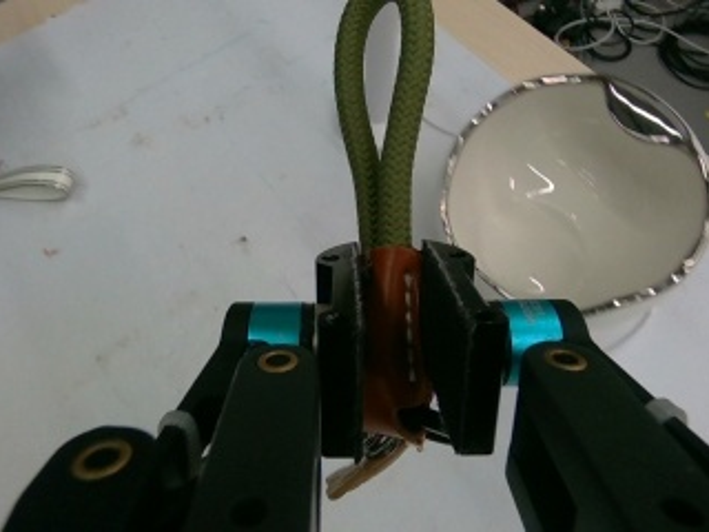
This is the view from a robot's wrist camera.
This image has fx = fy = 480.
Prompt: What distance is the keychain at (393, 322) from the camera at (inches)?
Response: 4

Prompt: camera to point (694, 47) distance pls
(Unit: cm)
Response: 125

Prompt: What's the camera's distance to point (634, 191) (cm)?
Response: 26

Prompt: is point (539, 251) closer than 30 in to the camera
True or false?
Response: true

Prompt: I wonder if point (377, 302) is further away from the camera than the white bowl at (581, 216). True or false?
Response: false

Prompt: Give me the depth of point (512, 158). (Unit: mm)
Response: 287

